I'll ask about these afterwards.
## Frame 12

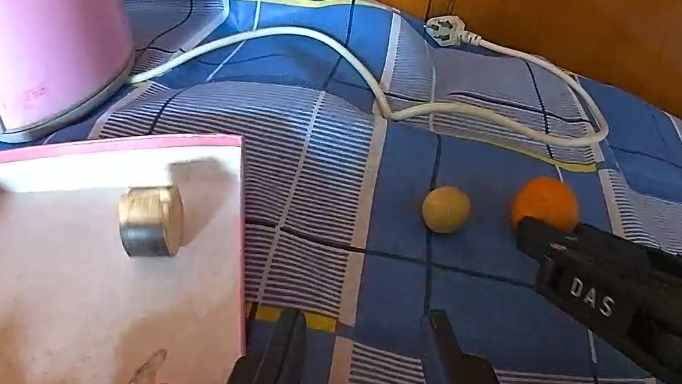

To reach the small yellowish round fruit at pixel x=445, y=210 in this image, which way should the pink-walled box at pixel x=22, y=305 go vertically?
Up
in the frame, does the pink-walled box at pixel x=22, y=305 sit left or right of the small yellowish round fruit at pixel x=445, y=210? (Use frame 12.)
Left
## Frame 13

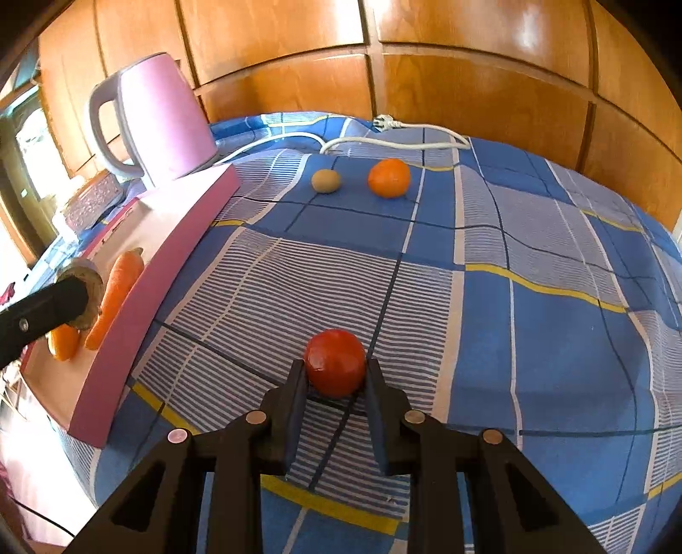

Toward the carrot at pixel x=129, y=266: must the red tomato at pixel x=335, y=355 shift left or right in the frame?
Left
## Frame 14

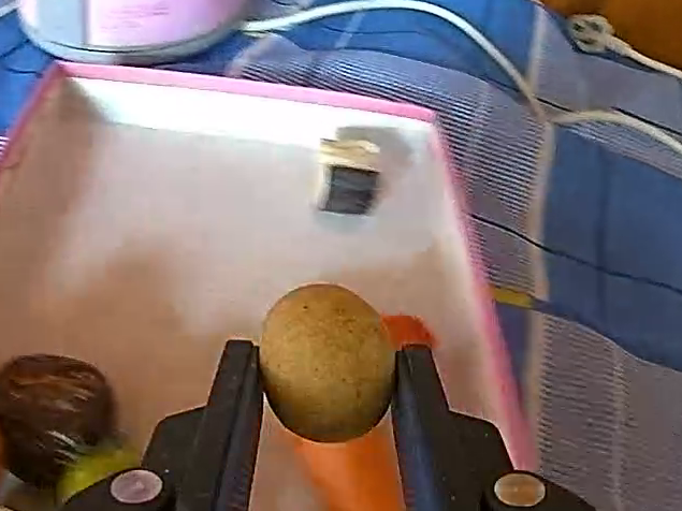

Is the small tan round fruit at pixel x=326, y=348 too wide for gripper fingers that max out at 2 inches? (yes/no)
No
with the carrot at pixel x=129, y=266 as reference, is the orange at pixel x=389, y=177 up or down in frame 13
Up
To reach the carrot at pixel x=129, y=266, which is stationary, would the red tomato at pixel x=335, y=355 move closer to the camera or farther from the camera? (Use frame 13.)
Farther
